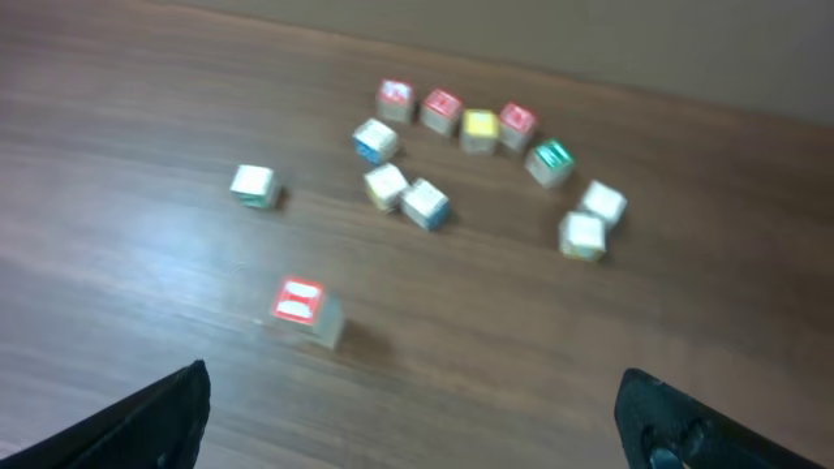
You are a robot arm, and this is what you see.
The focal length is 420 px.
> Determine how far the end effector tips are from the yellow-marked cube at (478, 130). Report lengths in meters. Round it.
Close to 0.38 meters.
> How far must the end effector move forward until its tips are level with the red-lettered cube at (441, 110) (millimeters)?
393 millimeters.
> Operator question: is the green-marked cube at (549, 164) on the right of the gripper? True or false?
true
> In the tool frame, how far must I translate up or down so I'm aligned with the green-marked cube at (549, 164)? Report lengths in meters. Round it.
Move the gripper 0.04 meters down.
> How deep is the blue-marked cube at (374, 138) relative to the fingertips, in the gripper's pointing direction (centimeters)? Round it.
36 centimeters more.
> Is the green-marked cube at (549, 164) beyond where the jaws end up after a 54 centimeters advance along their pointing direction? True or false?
false
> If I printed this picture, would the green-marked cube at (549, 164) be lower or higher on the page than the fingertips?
In the picture, the green-marked cube at (549, 164) appears higher than the fingertips.
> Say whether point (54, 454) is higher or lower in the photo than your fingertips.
Point (54, 454) is lower in the photo.
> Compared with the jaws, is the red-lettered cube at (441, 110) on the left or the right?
Going by the photo, right.
